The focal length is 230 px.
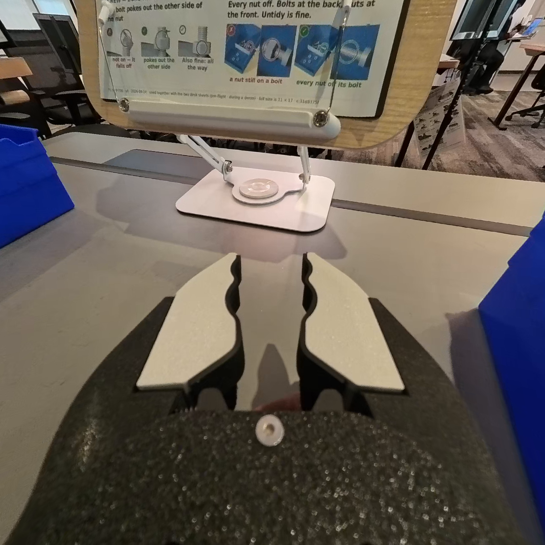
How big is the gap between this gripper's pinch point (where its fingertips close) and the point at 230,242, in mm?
154

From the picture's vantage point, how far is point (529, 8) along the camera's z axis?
3.789 meters

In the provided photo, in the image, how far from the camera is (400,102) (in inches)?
7.12

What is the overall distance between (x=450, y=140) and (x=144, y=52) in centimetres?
223.0

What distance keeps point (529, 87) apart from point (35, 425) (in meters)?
7.242

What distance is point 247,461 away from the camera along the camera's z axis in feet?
0.147

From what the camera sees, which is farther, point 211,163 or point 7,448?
point 211,163

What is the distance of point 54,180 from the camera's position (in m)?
0.312

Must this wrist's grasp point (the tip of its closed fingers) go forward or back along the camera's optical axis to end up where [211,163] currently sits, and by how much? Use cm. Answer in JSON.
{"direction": "forward", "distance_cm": 20.3}

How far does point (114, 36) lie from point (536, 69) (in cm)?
707.6

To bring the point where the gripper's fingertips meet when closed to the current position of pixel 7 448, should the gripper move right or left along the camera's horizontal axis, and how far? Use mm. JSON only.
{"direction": "left", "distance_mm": 167}

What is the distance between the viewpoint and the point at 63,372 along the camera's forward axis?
178mm

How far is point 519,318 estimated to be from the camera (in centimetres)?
15.7

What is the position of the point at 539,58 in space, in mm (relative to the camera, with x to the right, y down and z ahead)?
(4649, -3723, 3986)

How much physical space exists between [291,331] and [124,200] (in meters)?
0.343

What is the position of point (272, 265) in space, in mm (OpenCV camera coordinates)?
(0, -7, 256)

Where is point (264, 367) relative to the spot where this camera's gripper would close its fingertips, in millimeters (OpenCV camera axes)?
(-6, 83, 35)

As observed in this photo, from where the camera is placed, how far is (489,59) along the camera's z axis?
3.721 metres

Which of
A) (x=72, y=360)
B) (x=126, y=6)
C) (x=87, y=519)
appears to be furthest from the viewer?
(x=126, y=6)

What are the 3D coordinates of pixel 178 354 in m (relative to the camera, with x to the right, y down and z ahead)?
(-0.029, 0.025, 0.069)

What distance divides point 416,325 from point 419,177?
0.320 metres

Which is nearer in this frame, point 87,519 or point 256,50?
point 87,519

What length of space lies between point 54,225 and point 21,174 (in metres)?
0.067

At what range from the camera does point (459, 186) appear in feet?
1.231

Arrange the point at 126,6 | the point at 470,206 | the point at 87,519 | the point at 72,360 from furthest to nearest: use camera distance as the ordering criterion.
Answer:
the point at 470,206 → the point at 126,6 → the point at 72,360 → the point at 87,519

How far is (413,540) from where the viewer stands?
3.6cm

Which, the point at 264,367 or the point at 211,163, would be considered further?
the point at 211,163
